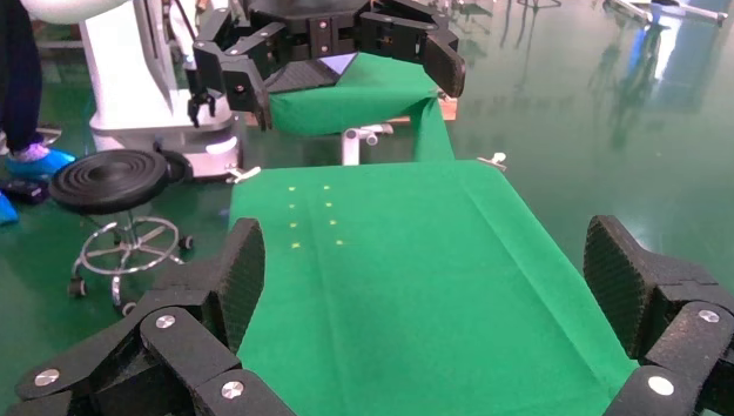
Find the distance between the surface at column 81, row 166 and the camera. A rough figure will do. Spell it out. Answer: five feet
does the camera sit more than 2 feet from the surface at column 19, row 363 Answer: yes
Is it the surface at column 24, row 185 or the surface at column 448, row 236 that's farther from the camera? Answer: the surface at column 24, row 185
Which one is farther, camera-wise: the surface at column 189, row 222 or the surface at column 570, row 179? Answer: the surface at column 570, row 179
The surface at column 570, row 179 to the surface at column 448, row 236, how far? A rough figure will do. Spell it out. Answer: five feet
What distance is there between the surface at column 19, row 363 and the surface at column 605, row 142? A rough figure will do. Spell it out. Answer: eight feet
